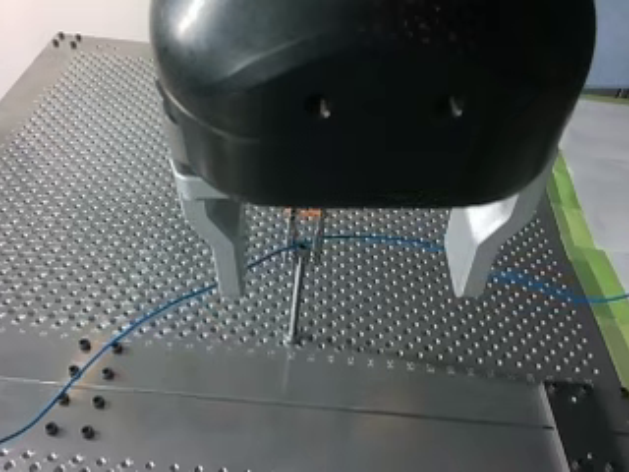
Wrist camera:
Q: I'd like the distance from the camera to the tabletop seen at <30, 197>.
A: 28.5 inches.
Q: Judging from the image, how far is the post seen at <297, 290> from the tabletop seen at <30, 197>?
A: 15.1 inches.
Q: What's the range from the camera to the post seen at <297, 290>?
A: 21.8 inches.
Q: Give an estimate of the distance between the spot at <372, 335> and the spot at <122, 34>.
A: 48.8 inches.
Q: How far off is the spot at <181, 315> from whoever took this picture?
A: 24.0 inches.
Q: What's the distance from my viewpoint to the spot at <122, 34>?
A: 60.6 inches.
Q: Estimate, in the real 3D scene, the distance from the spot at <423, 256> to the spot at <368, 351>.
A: 6.6 inches.
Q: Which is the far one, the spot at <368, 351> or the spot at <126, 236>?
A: The spot at <126, 236>.
